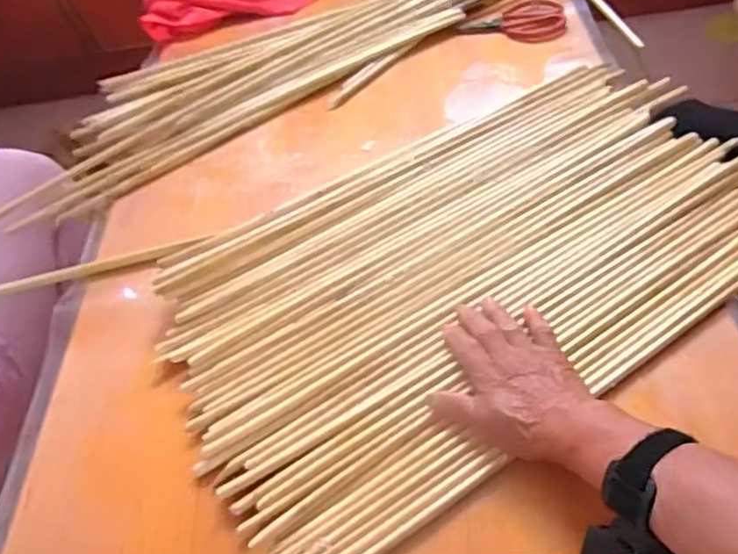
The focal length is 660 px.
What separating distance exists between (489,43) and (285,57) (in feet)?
0.833

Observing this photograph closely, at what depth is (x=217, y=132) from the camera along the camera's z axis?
81.4 cm

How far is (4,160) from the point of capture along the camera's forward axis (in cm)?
95.6

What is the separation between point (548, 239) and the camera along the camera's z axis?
586 mm

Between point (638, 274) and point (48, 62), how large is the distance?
1.510m

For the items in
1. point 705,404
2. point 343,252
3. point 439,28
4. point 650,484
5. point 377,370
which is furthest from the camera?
point 439,28

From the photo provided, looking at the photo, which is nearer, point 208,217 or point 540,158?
point 540,158

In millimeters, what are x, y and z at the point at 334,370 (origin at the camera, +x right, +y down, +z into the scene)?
(-26, 77, 556)

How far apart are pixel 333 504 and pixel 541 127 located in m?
0.432

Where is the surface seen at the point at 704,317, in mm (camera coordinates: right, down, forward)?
(274, 33, 503)

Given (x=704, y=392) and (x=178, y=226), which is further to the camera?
(x=178, y=226)

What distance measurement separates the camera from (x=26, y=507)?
53.6 centimetres

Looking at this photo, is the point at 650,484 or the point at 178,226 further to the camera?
the point at 178,226

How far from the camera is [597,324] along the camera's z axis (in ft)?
1.700

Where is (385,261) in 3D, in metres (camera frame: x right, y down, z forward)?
(0.018, -0.014, 0.614)

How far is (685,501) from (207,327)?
1.390 ft

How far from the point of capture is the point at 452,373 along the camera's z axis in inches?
20.59

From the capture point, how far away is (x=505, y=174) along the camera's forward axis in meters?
0.654

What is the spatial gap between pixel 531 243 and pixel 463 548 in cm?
27.4

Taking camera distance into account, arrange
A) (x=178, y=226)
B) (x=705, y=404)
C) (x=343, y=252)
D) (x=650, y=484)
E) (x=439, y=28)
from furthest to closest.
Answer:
1. (x=439, y=28)
2. (x=178, y=226)
3. (x=343, y=252)
4. (x=705, y=404)
5. (x=650, y=484)

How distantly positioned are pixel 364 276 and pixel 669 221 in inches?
11.12

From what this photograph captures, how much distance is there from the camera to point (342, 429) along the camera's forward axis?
517mm

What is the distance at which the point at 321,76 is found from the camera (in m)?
0.835
